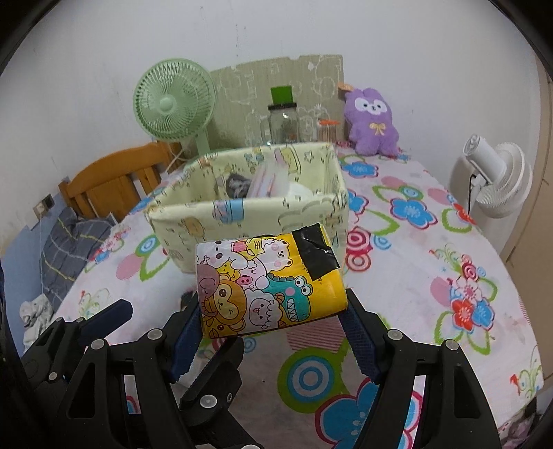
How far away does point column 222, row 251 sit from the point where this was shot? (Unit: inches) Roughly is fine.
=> 4
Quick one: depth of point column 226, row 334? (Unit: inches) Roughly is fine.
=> 4
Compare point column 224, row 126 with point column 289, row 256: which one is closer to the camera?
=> point column 289, row 256
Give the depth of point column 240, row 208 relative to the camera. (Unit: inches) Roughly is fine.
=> 7
